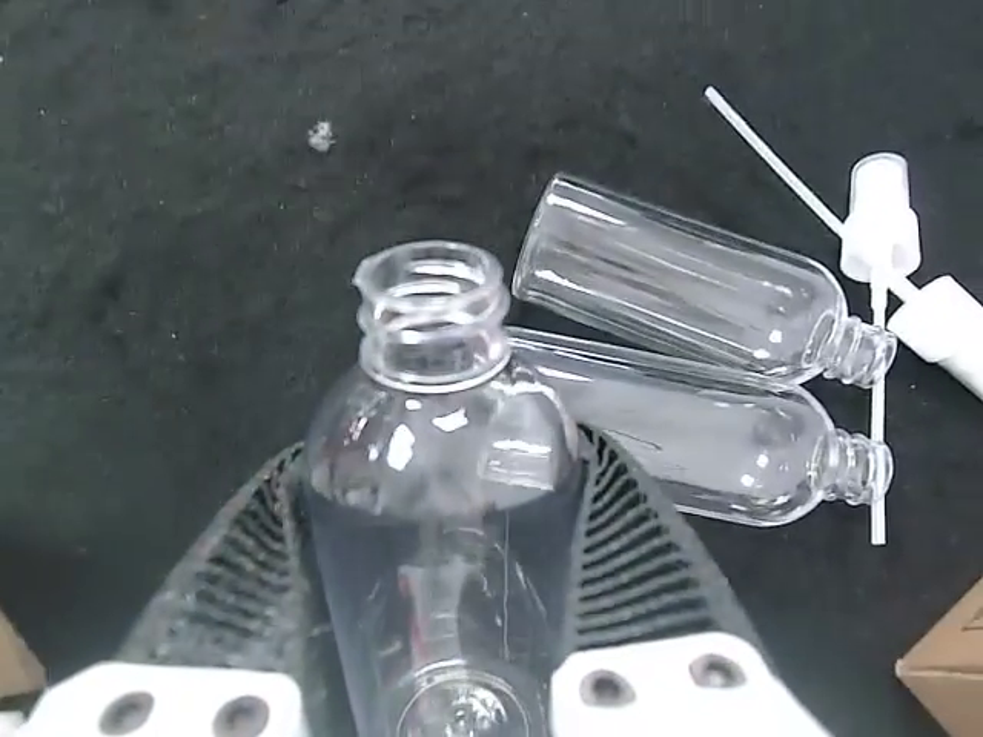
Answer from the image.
### How far is it from the cardboard box at (940, 668) over to the bottle at (684, 287), in m? Number only.
0.117

### How much is the width of the bottle at (684, 287), in m? Number only.
0.038

### What depth would a depth sensor at the camera report for the bottle at (684, 287), in m? Number only.
0.202

### How long does the bottle at (684, 287) measure from end to end, in m? Number only.
0.110

### What's the camera depth reading for the cardboard box at (940, 668), in m? Number only.
0.175

